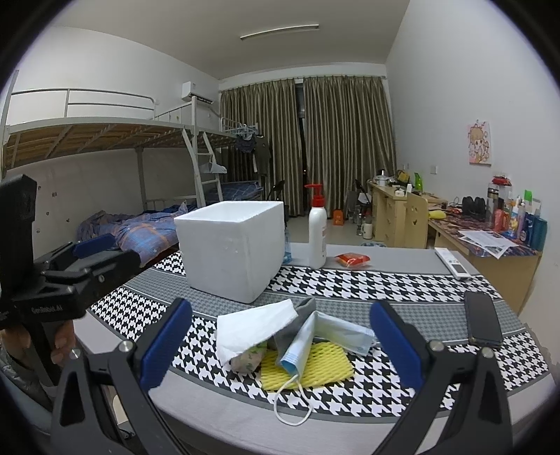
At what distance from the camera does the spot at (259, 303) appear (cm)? In this image, the depth of the spot at (259, 303) is roughly 38.9 cm.
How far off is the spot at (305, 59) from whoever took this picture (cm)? From where the picture was taken, the spot at (305, 59) is about 289.2 cm away.
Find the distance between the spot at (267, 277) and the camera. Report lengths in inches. Measured from the camera, the spot at (267, 277) is 17.2 in away.
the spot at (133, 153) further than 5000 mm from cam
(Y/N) N
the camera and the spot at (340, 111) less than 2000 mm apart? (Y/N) N
